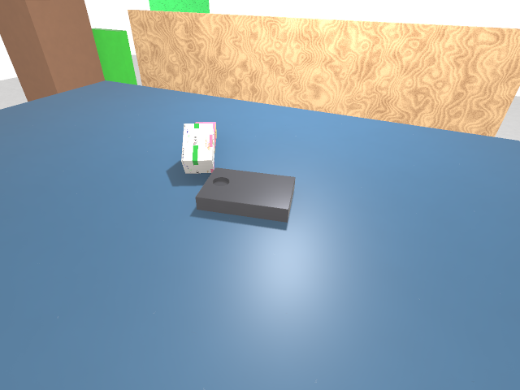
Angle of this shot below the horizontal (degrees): 34
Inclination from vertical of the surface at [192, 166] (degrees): 30
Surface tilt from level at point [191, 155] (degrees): 30
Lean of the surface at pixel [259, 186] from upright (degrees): 90
